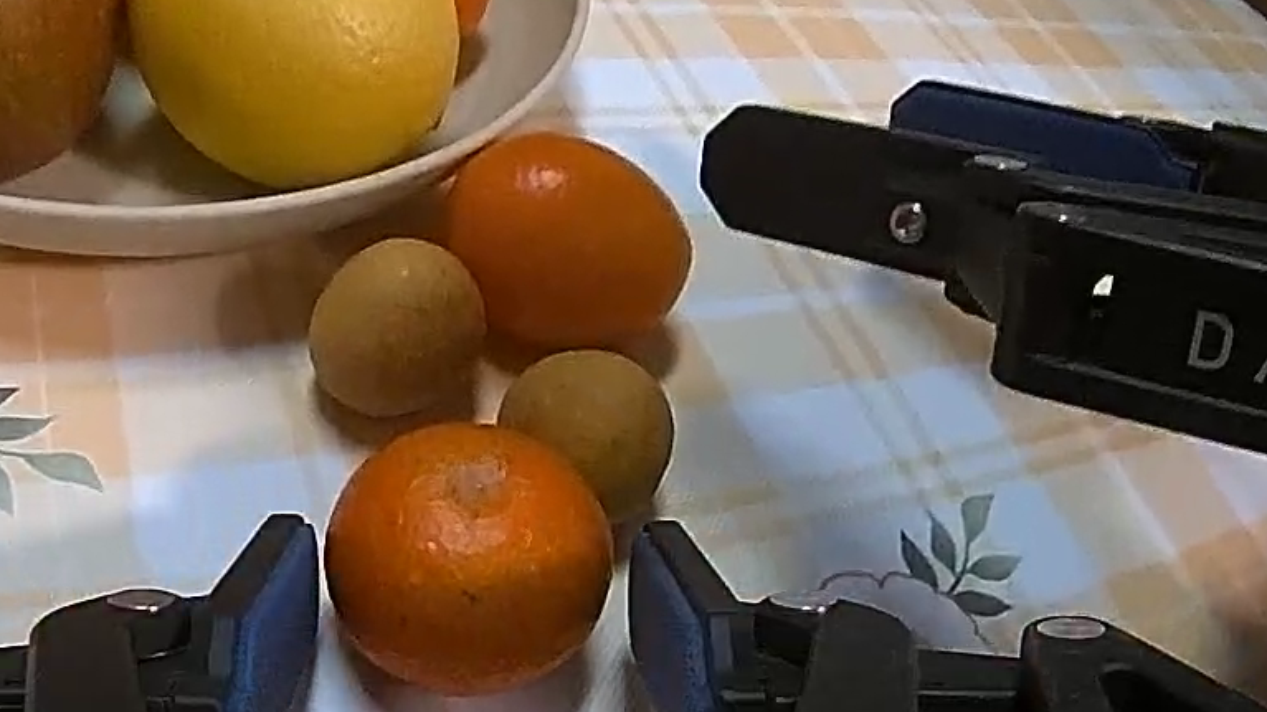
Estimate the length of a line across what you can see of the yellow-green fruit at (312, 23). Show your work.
Actual size ≈ 5.7 cm
Edges: (129, 23), (455, 23)
Size in the image = 455 - 129 = 326 px
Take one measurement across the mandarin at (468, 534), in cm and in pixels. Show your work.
Actual size ≈ 3.4 cm
Edges: (468, 423), (468, 694)
Size in the image = 694 - 423 = 271 px
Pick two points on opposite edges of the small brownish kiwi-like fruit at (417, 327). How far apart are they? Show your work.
Actual size ≈ 2.8 cm
Edges: (309, 327), (484, 327)
Size in the image = 484 - 309 = 175 px
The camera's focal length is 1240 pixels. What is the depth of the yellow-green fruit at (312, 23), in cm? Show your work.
Distance = focal length × actual size / size in the image = 1240 × 5.7 / 326 = 21.7 cm
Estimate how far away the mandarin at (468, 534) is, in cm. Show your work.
Distance = focal length × actual size / size in the image = 1240 × 3.4 / 271 = 15.6 cm
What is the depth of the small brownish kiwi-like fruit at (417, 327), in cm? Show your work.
Distance = focal length × actual size / size in the image = 1240 × 2.8 / 175 = 19.8 cm
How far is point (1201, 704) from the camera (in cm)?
7.7
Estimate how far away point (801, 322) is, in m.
0.239
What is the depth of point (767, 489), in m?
0.206
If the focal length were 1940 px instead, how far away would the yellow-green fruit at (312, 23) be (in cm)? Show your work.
Distance = focal length × actual size / size in the image = 1940 × 5.7 / 326 = 33.9 cm
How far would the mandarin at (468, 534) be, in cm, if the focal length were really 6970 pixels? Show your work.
Distance = focal length × actual size / size in the image = 6970 × 3.4 / 271 = 87.4 cm
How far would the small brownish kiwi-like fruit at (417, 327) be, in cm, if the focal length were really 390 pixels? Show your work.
Distance = focal length × actual size / size in the image = 390 × 2.8 / 175 = 6.2 cm
